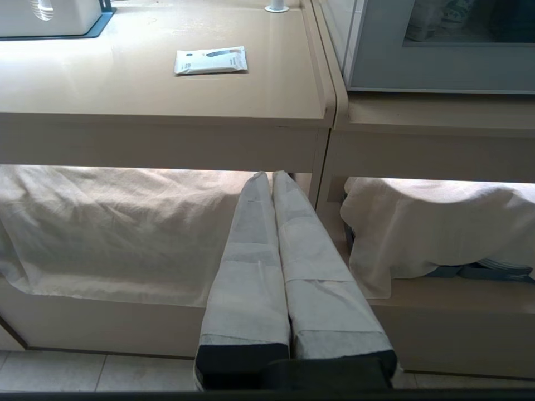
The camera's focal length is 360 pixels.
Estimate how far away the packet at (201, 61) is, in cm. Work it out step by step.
Actual span: about 11.9 cm
Endpoints: (175, 63), (245, 58)
Span in the image = sqrt((245 - 175)^2 + (63 - 58)^2) = 70 px
Depth = focal length * actual span / span in the image = 360 * 11.9 / 70 = 61.2 cm
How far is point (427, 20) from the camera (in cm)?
45.5
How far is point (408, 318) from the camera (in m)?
0.865
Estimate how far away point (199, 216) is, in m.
0.805
